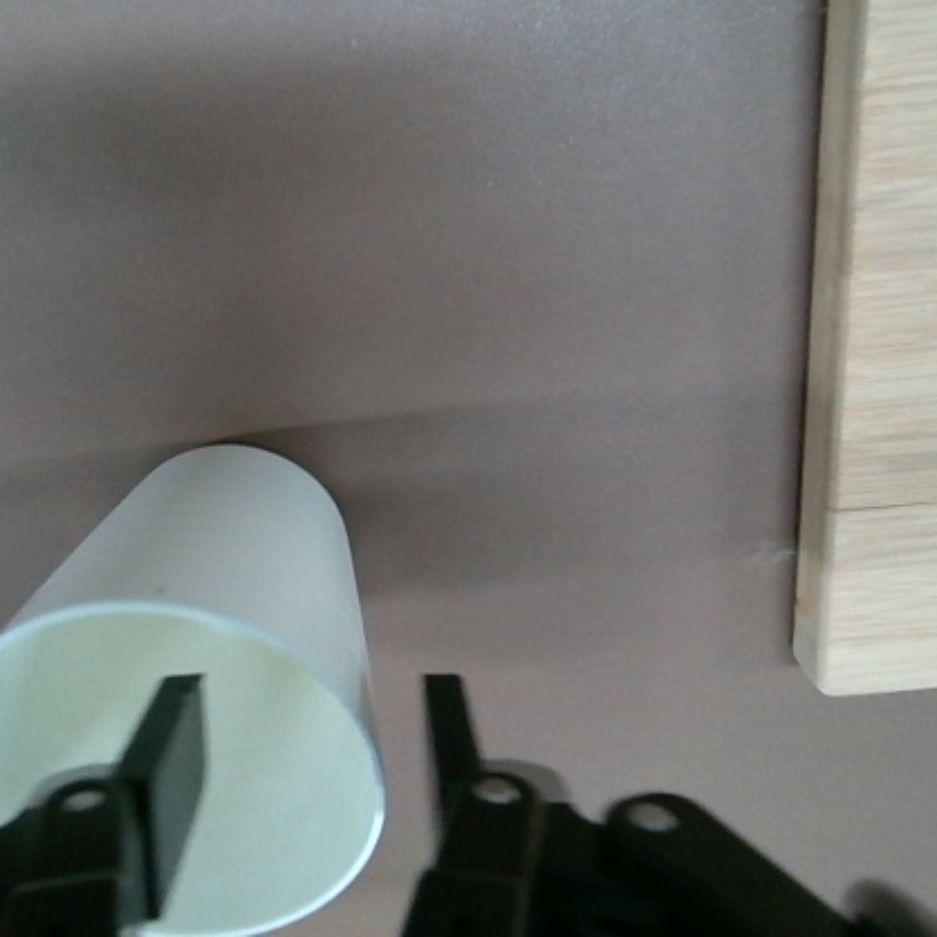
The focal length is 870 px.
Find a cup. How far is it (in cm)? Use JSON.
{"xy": [216, 577], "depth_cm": 13.8}
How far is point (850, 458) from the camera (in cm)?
19.3
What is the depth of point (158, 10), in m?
0.174
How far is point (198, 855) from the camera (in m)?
0.168
